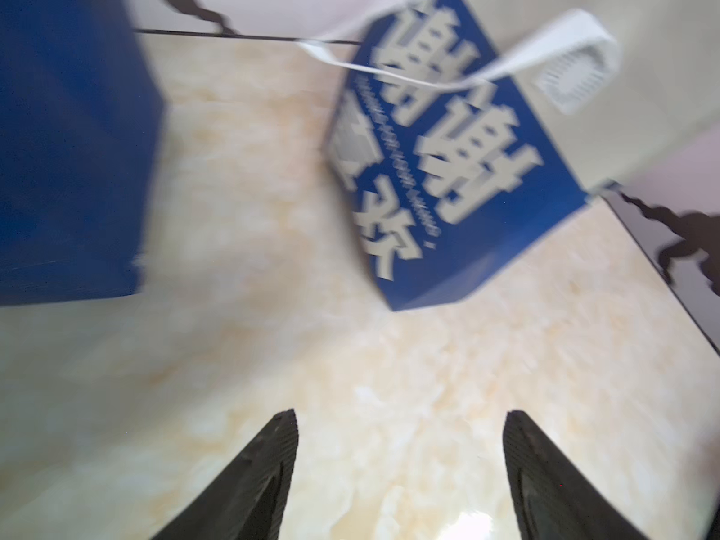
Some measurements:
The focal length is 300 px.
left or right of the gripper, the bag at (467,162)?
I'm going with right.

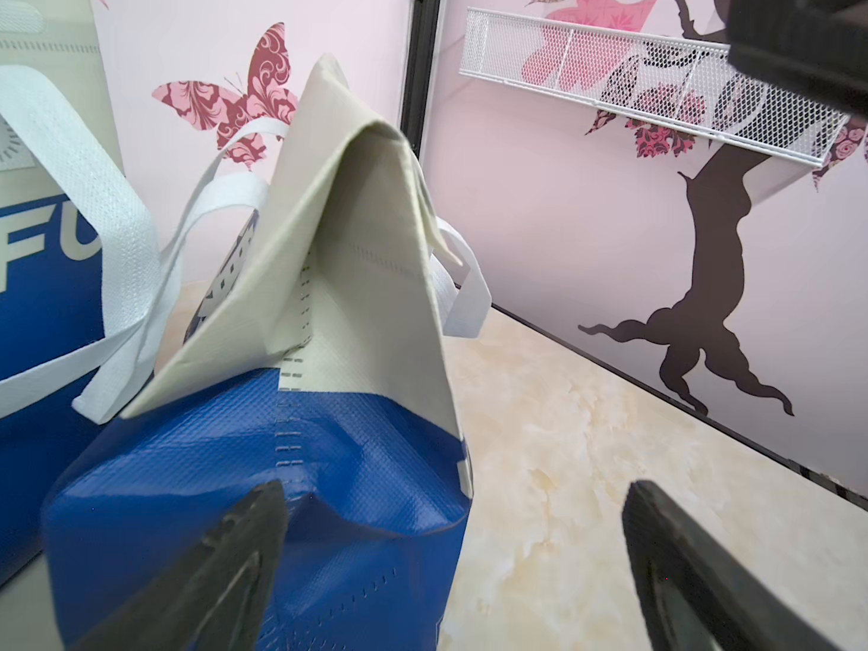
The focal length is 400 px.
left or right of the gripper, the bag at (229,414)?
I'm going with left.

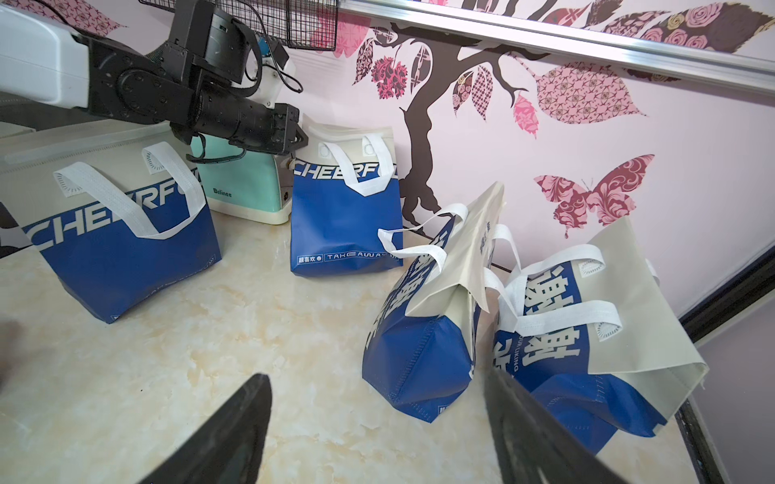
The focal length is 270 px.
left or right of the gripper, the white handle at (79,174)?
I'm going with left.

